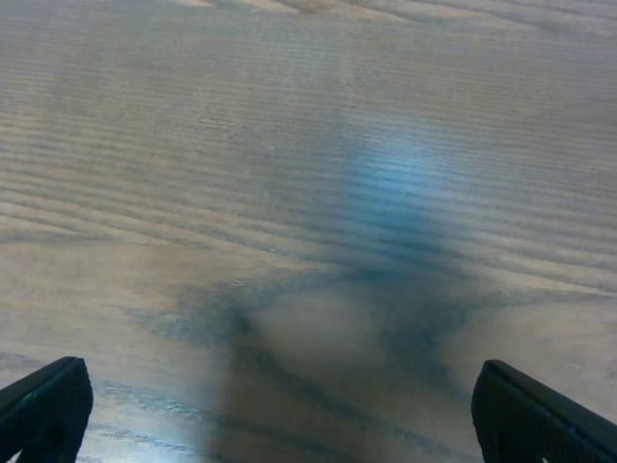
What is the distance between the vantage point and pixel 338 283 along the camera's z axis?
0.669 ft

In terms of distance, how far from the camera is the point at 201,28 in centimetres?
27.6

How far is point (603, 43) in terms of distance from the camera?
0.917 feet

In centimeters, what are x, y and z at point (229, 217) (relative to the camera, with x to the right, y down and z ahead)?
(-4.2, -0.7, 21.7)

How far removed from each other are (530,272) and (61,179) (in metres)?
0.251

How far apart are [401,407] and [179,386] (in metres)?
0.097

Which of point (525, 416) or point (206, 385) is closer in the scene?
point (525, 416)

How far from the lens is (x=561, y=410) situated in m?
0.072

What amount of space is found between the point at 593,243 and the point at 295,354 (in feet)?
0.522

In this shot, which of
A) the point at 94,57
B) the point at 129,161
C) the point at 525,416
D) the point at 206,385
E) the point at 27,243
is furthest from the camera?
the point at 94,57

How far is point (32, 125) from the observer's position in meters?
0.238

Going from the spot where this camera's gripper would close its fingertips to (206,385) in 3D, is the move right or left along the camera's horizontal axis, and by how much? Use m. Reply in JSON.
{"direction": "left", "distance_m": 0.037}

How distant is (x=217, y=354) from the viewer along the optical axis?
0.187 m

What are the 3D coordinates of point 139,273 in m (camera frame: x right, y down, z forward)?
(-0.084, 0.021, 0.202)

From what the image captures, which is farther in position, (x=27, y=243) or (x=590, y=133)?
(x=590, y=133)

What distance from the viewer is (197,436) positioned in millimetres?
173

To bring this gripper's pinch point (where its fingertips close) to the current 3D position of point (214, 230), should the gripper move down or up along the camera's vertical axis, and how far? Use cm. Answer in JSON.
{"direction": "up", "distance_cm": 3.4}

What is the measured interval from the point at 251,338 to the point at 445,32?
232mm

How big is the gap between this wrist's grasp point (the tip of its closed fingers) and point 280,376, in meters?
0.095

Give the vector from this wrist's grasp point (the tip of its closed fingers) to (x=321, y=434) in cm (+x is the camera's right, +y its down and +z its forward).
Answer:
(1.3, 5.1, 8.1)

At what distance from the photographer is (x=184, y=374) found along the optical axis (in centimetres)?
18.3

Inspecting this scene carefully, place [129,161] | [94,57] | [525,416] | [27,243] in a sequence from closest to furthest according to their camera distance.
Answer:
[525,416], [27,243], [129,161], [94,57]

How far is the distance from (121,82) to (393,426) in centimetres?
24.5

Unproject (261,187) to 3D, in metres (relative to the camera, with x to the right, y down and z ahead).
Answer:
(-0.026, -0.024, 0.225)

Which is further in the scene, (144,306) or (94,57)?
(94,57)

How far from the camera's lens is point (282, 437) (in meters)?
0.174

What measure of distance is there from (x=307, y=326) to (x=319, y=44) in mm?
183
